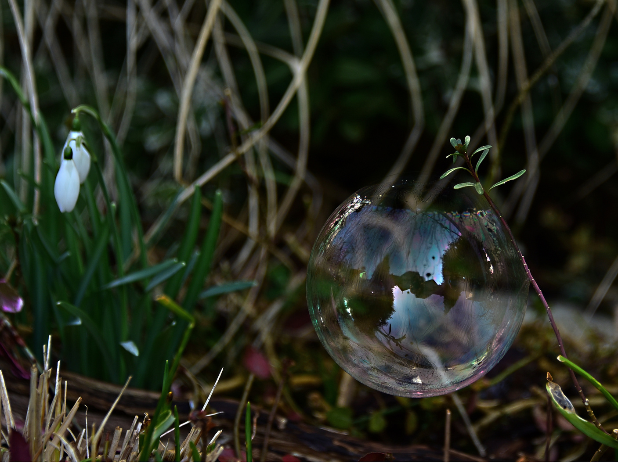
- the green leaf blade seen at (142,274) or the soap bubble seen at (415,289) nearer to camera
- The soap bubble.
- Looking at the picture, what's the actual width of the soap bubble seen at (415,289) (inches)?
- Around 3 in.
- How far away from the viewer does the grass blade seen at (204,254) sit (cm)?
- Around 31 cm.
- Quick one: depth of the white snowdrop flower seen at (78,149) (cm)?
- Around 27 cm.
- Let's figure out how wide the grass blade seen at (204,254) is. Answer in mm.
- Around 5 mm.
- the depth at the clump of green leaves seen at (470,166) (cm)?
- Around 22 cm.
